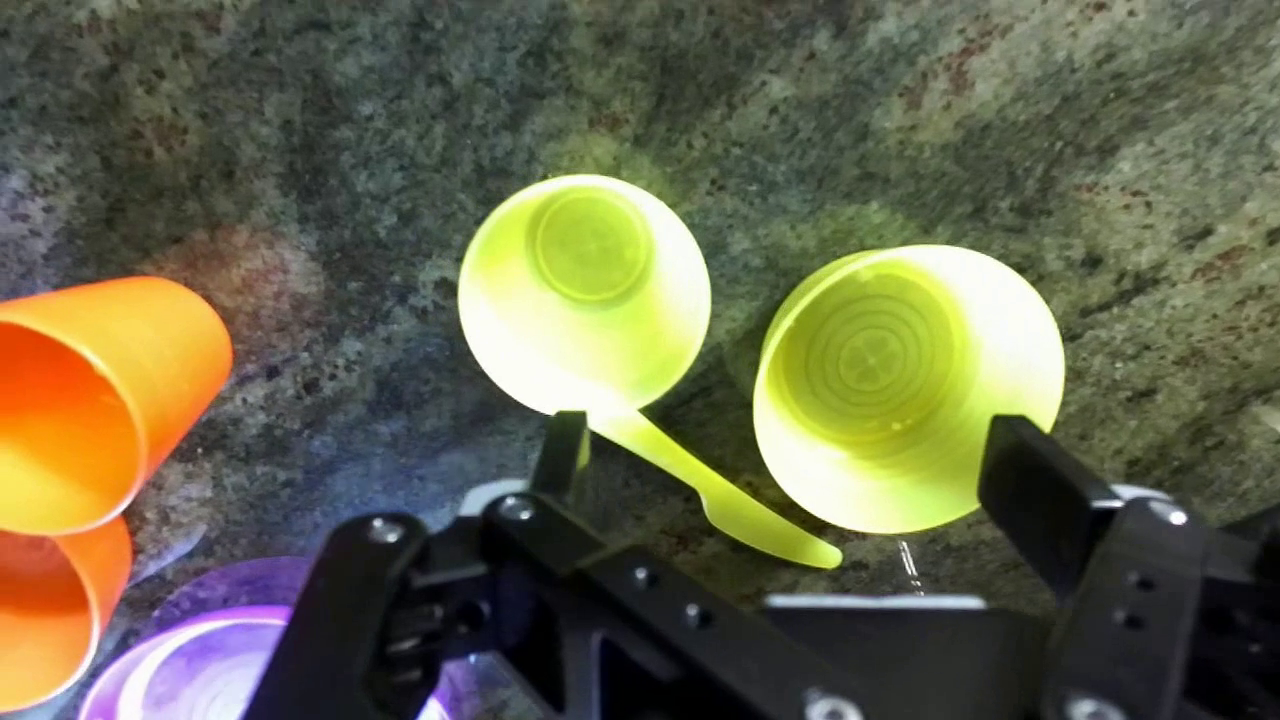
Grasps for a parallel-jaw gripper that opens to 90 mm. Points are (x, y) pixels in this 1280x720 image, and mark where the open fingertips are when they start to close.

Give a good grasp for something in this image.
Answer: [[520, 163], [540, 415]]

